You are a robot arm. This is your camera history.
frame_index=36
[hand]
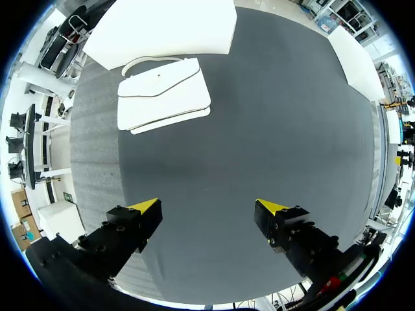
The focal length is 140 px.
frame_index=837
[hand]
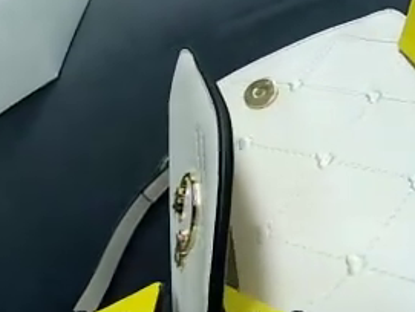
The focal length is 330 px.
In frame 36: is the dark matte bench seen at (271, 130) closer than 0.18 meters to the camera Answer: no
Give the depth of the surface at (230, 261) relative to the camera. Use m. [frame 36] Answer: Looks like 0.323 meters.
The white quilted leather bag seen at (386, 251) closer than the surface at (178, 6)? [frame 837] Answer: yes
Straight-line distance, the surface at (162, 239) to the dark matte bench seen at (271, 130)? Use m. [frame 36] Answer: I get 0.419 meters.
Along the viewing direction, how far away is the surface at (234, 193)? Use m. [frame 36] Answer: 0.315 meters, roughly.
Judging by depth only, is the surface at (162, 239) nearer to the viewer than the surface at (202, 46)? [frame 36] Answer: no
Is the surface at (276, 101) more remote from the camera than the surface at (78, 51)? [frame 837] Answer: no
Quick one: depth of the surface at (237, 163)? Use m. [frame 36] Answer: That's 0.313 meters.
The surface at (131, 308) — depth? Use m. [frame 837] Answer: 0.095 meters.
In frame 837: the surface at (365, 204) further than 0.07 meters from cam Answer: yes
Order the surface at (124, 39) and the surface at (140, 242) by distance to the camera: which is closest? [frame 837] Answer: The surface at (140, 242) sits closer.
